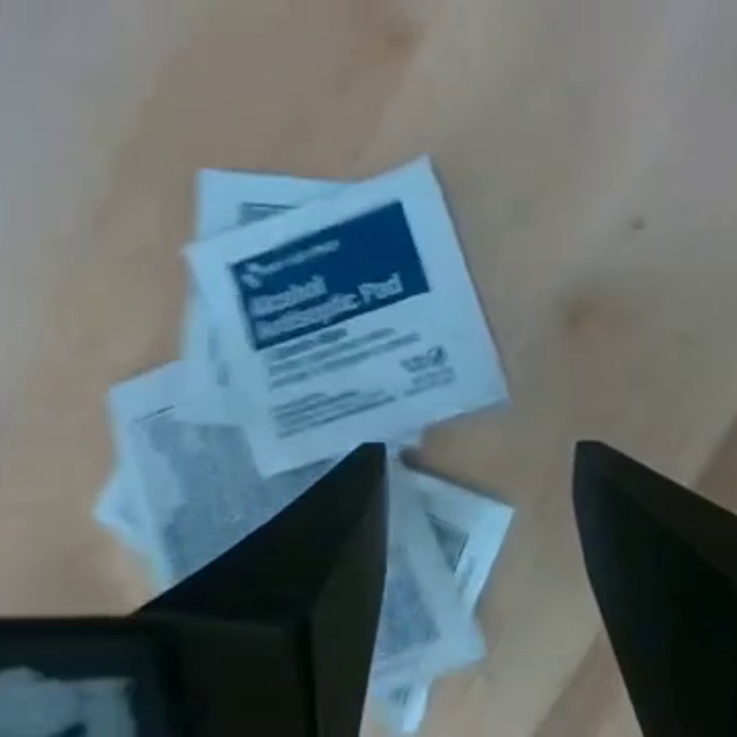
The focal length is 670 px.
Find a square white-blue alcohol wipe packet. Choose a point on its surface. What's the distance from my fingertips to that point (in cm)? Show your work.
Where the fingertips would meet: at (498, 483), depth ≈ 10.9 cm
Square white-blue alcohol wipe packet: at (334, 283), depth ≈ 13.1 cm
Ahead = object depth − fingertip depth = 13.1 − 10.9 = 2.2 cm
Right of the fingertips ≈ -3.0 cm
Down from the fingertips ≈ -3.5 cm
Total distance = √(ahead² + right² + down²) = √(2.2² + (-3.0)² + (-3.5)²) = 5.1 cm
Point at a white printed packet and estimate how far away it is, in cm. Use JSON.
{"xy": [242, 197], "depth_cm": 13.3}
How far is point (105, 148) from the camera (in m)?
0.138
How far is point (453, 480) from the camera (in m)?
0.130
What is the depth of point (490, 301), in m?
0.128
